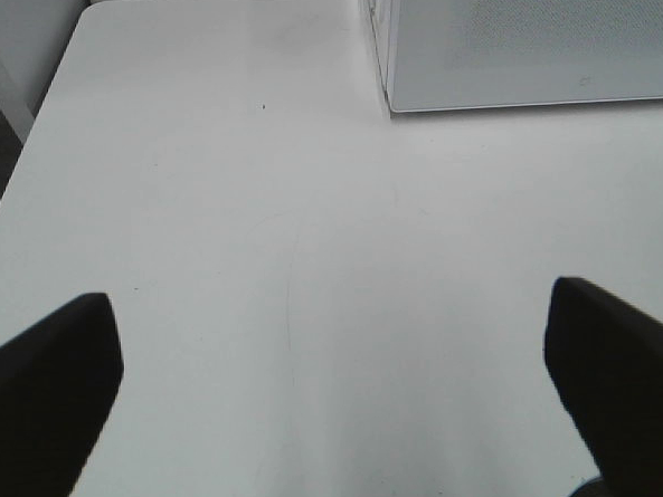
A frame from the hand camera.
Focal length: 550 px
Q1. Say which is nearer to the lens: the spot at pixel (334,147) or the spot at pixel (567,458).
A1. the spot at pixel (567,458)

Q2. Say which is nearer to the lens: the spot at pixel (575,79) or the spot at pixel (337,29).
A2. the spot at pixel (575,79)

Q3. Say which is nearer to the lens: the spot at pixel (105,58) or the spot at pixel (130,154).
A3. the spot at pixel (130,154)

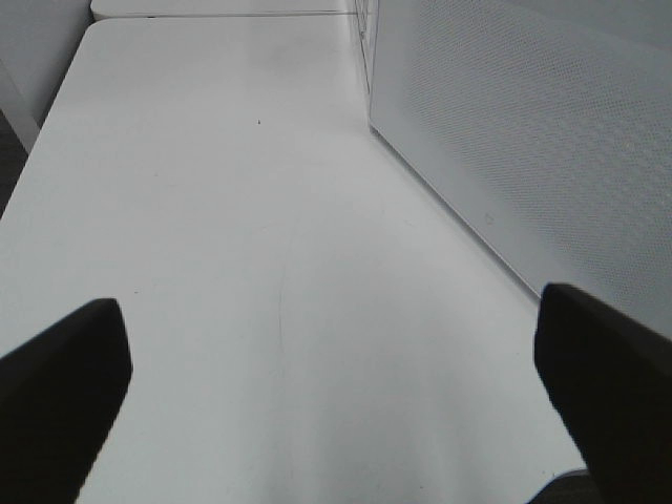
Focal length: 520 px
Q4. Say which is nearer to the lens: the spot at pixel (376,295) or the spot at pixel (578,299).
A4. the spot at pixel (578,299)

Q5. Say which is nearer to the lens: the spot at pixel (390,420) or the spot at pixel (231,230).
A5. the spot at pixel (390,420)

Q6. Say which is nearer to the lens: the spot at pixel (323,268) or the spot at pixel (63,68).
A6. the spot at pixel (323,268)

